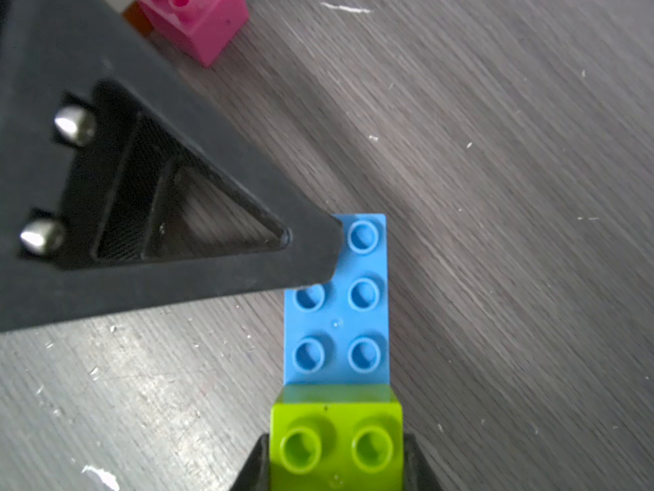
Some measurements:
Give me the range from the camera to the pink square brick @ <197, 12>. Approx. 5.6 in
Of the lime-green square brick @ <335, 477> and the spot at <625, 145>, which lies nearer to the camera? The lime-green square brick @ <335, 477>
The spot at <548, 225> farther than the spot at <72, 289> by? Approx. 2.6 in
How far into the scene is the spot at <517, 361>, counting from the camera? Approx. 5.1 in
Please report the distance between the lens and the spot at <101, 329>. Approx. 5.6 in
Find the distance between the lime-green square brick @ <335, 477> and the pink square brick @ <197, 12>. Approx. 6.3 in
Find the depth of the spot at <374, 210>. Approx. 5.6 in
